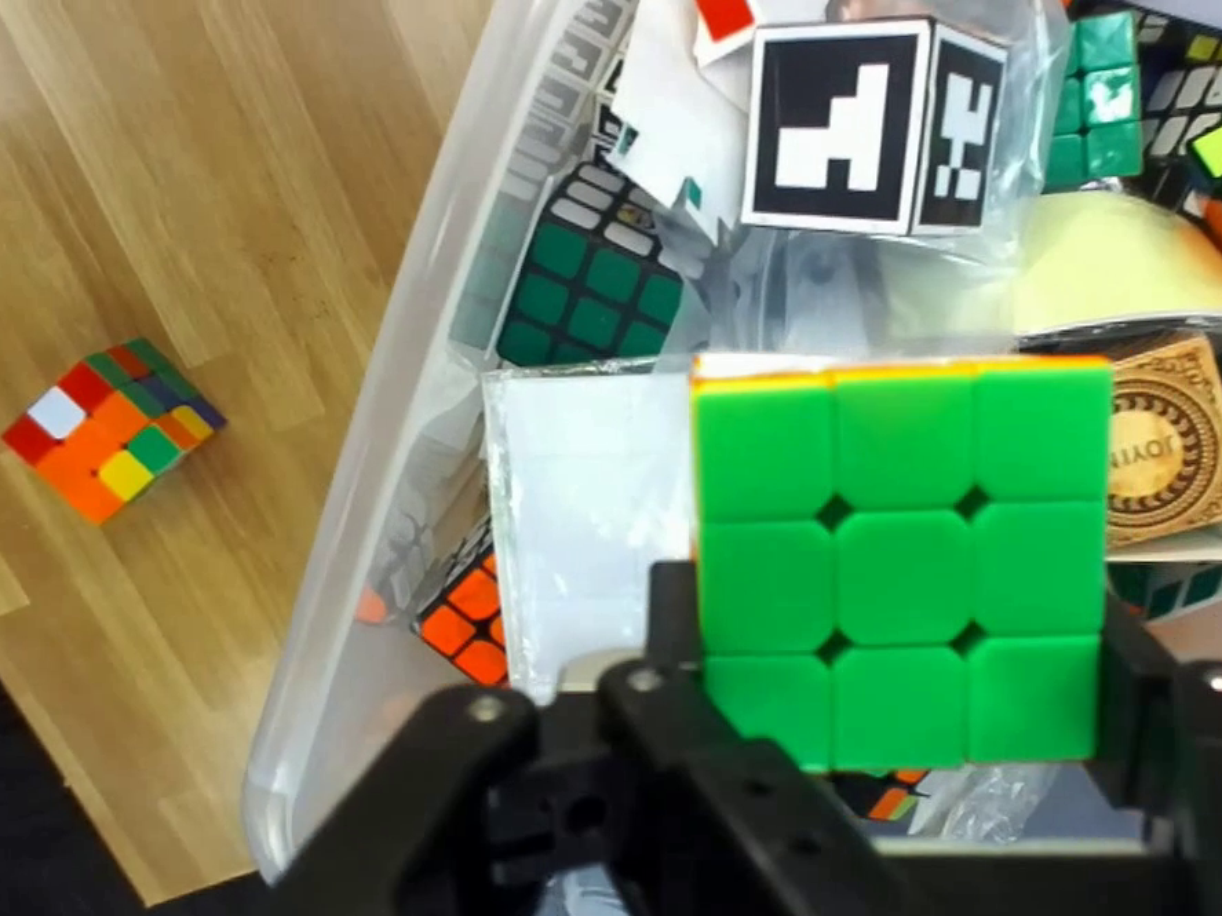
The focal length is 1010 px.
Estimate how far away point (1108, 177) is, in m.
0.356
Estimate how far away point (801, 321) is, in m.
0.335
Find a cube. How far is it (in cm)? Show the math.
Pixel: (116, 424)
Opposite edges: (51, 485), (177, 369)
Size in pixels = sqrt((177 - 51)^2 + (485 - 369)^2) = 171 px
True size ≈ 7.3 cm
Distance from the camera = focal length * true size / size in pixels = 1010 * 7.3 / 171 = 43.1 cm
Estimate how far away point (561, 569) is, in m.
0.316
